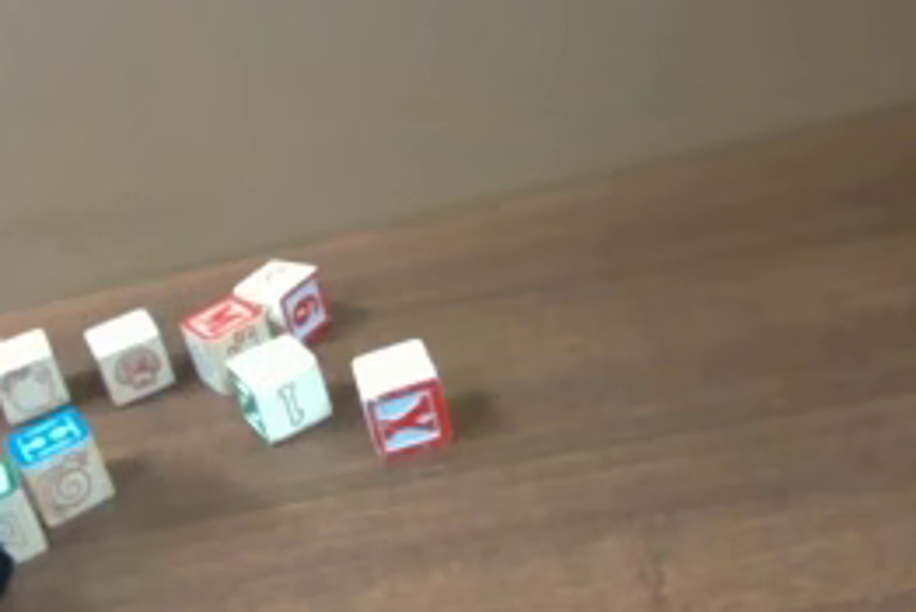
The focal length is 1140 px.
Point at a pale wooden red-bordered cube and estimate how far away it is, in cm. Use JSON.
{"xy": [400, 386], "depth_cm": 43.2}
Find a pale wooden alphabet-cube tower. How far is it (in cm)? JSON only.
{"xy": [274, 372], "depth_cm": 46.4}
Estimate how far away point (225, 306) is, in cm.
52.5
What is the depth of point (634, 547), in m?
0.363
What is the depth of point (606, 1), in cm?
59.7
